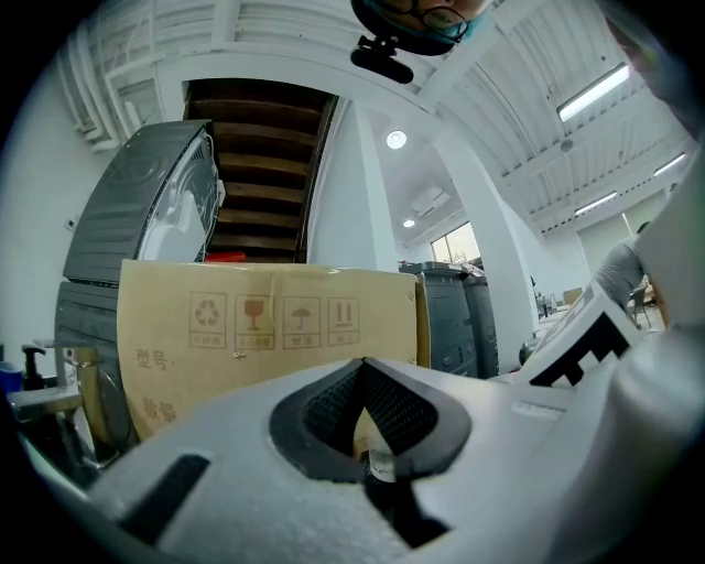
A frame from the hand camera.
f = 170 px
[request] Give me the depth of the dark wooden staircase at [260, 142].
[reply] Approx. 1022 millimeters.
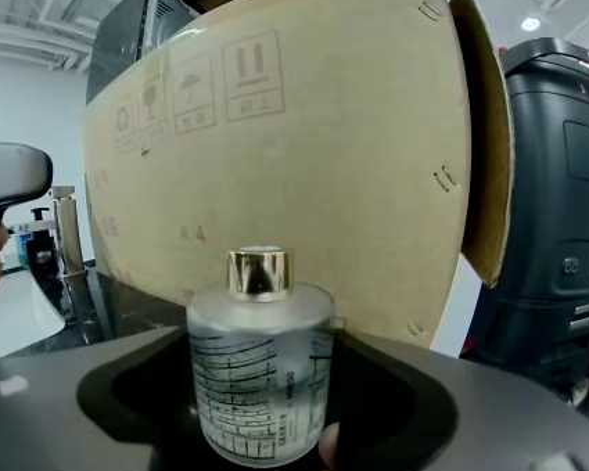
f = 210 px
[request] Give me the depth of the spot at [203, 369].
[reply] Approx. 66 millimeters.
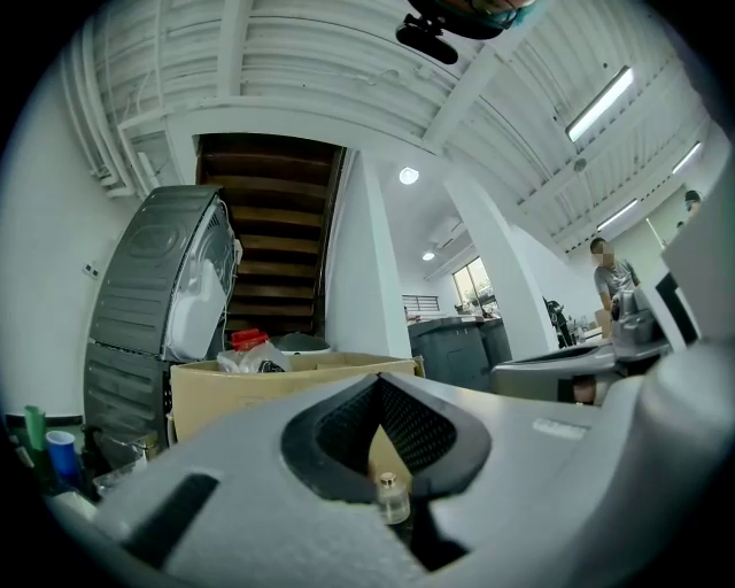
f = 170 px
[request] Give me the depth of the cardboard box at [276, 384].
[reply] Approx. 248 millimeters.
